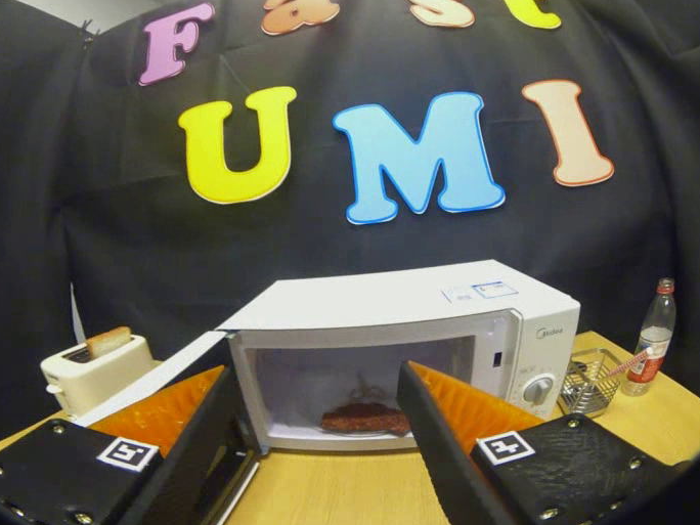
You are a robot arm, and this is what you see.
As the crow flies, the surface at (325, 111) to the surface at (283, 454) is 0.760 meters.
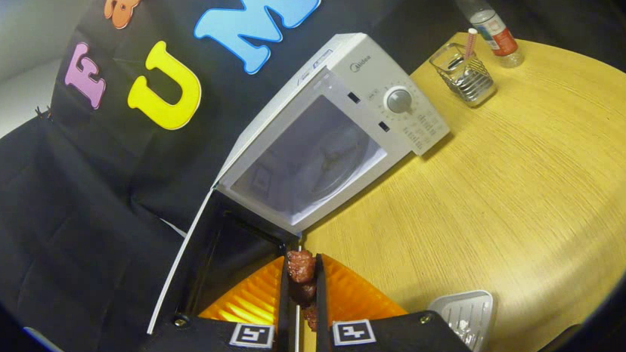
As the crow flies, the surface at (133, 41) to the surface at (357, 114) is 0.883 meters.
